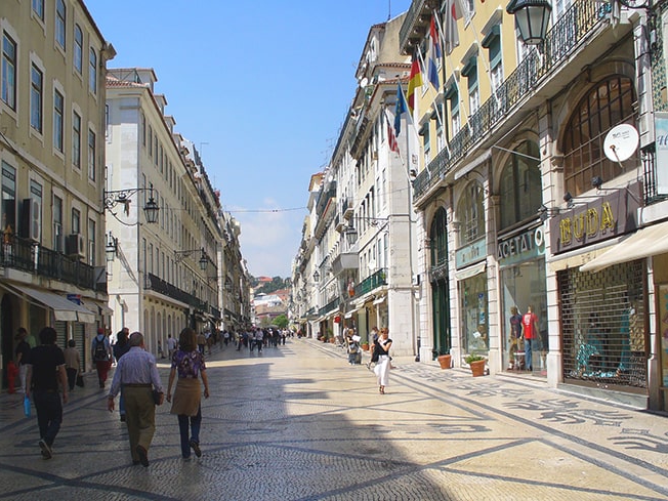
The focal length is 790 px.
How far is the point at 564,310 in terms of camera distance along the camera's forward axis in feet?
55.8

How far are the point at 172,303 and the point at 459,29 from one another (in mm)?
30245

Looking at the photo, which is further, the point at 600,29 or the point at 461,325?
the point at 461,325

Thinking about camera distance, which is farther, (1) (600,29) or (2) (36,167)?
(2) (36,167)

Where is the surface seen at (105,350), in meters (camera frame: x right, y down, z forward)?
(-6.08, 2.67, 20.88)

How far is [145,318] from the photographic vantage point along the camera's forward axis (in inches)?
1584

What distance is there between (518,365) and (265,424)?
33.9ft

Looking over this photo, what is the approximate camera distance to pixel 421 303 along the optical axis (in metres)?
31.9

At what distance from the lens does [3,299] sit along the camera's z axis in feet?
70.8

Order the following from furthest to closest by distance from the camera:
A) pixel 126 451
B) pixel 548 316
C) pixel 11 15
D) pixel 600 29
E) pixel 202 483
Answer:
pixel 11 15 → pixel 548 316 → pixel 600 29 → pixel 126 451 → pixel 202 483

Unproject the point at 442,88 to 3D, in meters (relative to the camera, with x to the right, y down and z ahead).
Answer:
(3.73, -5.58, 27.13)

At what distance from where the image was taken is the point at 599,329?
15.3 metres

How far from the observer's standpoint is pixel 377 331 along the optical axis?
24049mm

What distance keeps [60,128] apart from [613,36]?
723 inches

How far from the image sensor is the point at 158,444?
10.7m

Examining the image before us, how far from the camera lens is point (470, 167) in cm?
2263

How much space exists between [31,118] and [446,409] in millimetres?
15151

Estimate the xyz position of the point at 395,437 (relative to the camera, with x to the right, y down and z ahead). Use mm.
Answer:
(837, 2531, 10626)

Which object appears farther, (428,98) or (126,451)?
(428,98)

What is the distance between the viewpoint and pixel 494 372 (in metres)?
22.0

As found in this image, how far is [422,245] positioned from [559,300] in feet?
46.9

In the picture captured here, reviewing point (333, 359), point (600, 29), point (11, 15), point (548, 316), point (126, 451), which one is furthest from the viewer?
point (333, 359)

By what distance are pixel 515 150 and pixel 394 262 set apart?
19.6 meters
